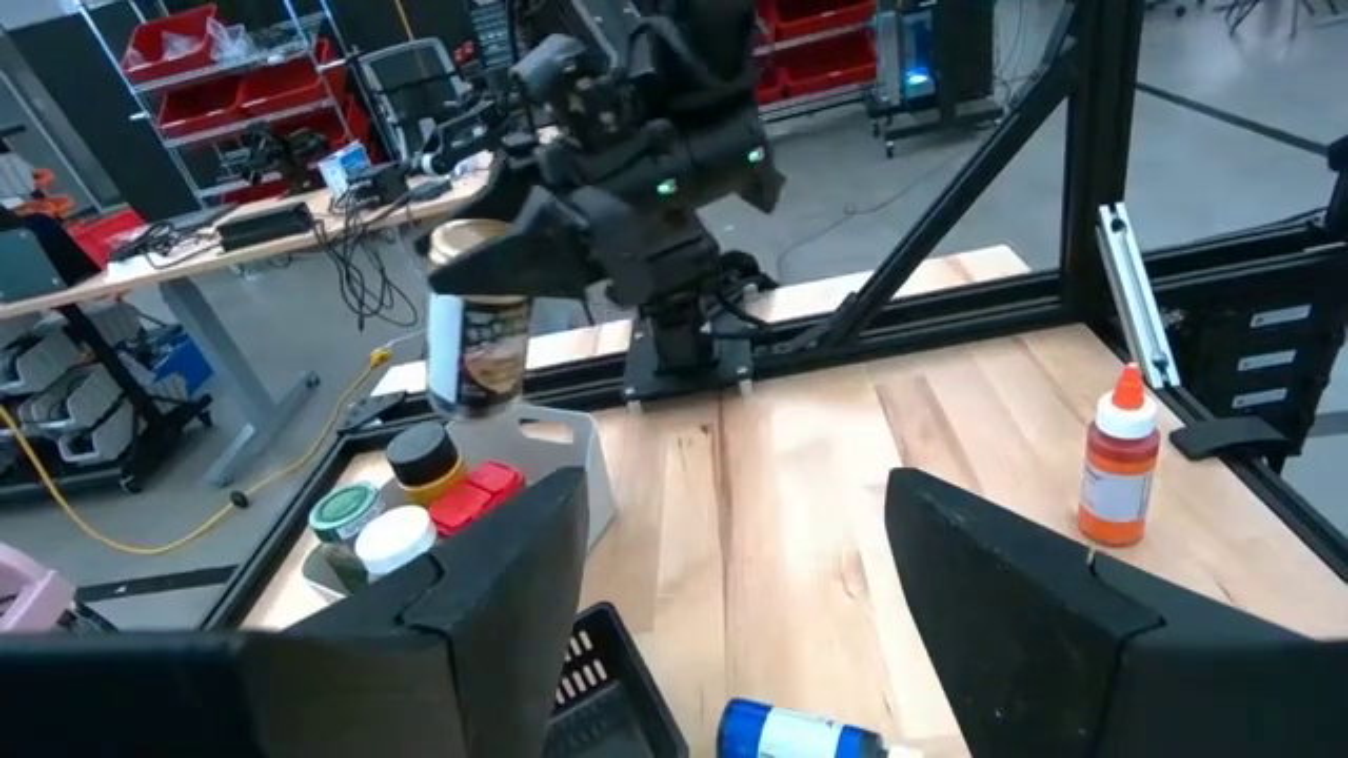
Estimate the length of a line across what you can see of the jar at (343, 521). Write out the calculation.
Actual size ≈ 5.3 cm
Endpoints: (333, 567), (352, 485)
Apparent size = √((352 − 333)² + (567 − 485)²) = 84 px
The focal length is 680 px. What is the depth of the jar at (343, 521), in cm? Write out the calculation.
Distance = focal length × actual size ÷ apparent size = 680 × 5.3 ÷ 84 = 42.9 cm
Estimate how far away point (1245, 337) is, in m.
0.60
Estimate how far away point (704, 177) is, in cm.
39.3
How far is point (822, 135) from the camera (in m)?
4.36
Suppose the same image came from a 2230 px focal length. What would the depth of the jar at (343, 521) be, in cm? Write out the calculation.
Distance = focal length × actual size ÷ apparent size = 2230 × 5.3 ÷ 84 = 140.7 cm
